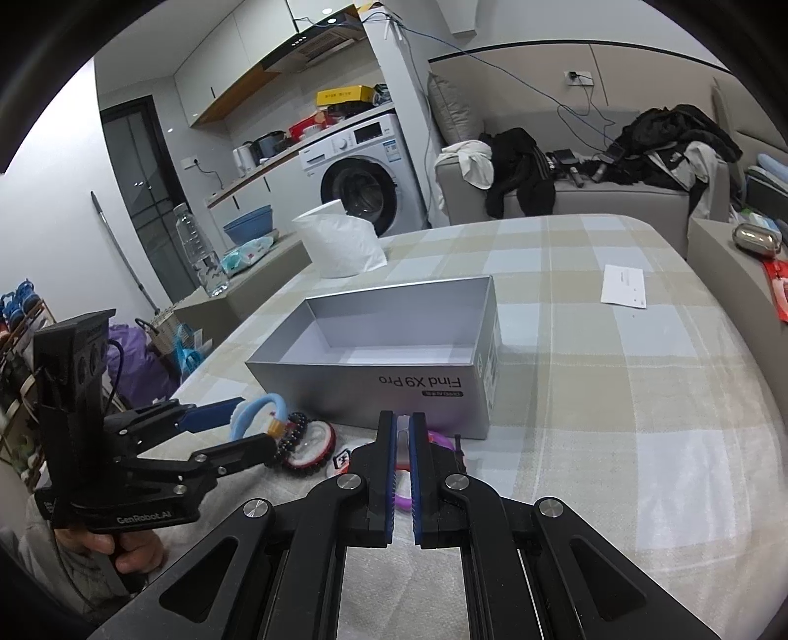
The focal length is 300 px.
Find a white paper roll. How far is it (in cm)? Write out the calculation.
Position in the image: (343, 245)
Opposite edges: (309, 254), (373, 226)
Size in pixels = √((373 - 309)² + (254 - 226)²) = 70 px
Real size ≈ 12.1 cm
Depth = focal length × real size / size in pixels = 300 × 12.1 / 70 = 51.9 cm
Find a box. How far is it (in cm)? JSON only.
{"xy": [351, 378], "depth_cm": 18.0}
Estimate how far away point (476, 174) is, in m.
1.013
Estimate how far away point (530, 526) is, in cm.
6.2
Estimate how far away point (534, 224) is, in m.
0.449
